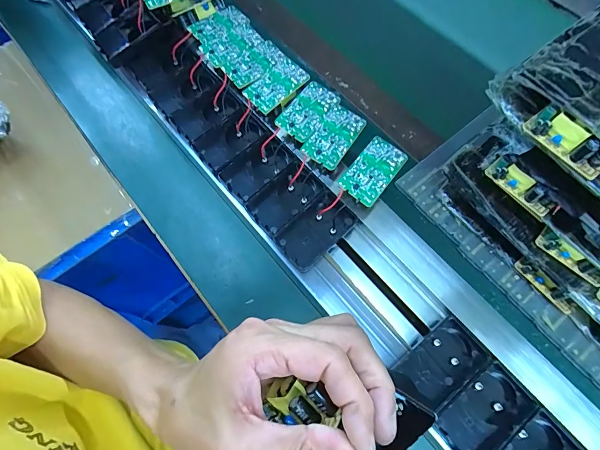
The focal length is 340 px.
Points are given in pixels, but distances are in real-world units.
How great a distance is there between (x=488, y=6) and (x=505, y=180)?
16.61 inches

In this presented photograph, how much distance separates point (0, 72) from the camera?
0.500m

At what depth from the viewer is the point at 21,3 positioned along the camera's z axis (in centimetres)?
54.8

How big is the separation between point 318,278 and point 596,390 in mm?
282

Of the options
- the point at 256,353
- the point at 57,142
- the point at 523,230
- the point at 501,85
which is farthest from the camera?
the point at 57,142

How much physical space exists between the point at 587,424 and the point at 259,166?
1.152 ft

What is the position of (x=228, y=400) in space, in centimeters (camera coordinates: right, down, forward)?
(-3.8, 9.2, 17.8)

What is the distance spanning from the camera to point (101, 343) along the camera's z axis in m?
0.262

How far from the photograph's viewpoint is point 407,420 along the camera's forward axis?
0.703ft

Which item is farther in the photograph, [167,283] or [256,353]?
[167,283]

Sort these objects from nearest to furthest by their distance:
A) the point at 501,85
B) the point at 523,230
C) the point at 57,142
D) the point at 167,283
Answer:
the point at 501,85 → the point at 523,230 → the point at 57,142 → the point at 167,283

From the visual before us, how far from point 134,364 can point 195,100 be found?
0.869 ft

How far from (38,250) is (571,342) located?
23.60 inches

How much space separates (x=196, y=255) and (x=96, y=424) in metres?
0.182

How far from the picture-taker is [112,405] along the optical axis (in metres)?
0.320

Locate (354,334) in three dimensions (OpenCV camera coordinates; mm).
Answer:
(31, 63, 195)

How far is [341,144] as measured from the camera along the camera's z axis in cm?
32.1

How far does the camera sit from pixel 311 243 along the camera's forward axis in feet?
1.026

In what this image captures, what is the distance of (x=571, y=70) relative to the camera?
0.843 ft

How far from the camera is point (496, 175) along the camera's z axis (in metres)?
0.316

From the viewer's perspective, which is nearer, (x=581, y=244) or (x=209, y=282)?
(x=581, y=244)

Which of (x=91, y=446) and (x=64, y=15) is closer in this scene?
(x=91, y=446)

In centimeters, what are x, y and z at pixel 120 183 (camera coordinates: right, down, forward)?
(-22.7, -5.3, 42.9)
